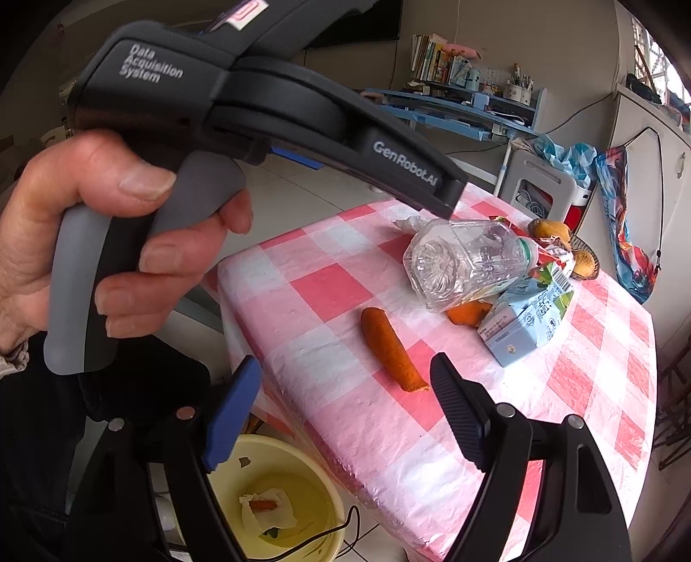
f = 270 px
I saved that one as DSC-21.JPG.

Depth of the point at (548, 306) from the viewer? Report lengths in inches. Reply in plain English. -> 7.4 in from the camera.
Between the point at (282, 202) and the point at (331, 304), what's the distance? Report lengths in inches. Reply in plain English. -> They're about 47.3 in apart.
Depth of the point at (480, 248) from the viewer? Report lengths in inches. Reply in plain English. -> About 6.8 in.
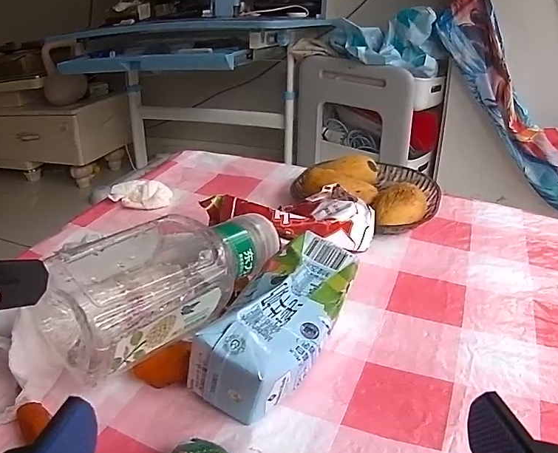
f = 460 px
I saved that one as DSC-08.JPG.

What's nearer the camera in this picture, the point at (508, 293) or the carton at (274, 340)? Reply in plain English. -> It's the carton at (274, 340).
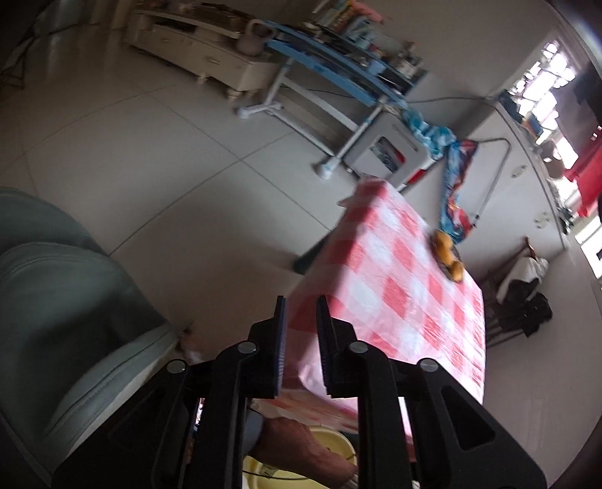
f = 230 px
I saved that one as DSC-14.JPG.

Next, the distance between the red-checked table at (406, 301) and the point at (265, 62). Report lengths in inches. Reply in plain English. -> Approximately 55.3 in.
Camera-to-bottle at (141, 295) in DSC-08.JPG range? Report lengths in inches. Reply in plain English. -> I'd estimate 8.1 in.
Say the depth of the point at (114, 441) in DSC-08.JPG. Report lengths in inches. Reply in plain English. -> The camera is 8.2 in from the point at (114, 441) in DSC-08.JPG.
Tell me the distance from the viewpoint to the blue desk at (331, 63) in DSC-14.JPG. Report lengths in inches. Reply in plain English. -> 32.3 in from the camera.
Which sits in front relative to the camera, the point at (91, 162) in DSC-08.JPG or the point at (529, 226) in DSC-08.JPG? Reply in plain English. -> The point at (529, 226) in DSC-08.JPG is nearer.
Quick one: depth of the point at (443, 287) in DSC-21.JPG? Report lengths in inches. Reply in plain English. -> I'd say 7.0 in.
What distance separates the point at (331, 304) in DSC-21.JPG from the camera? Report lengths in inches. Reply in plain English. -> Roughly 8.9 in from the viewpoint.
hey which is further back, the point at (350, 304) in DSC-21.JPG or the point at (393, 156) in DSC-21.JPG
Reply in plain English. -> Probably the point at (350, 304) in DSC-21.JPG.
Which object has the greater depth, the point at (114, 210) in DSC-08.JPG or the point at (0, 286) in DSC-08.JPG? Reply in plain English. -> The point at (114, 210) in DSC-08.JPG, I'd say.
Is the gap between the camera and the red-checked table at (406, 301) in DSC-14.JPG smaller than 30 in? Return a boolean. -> True
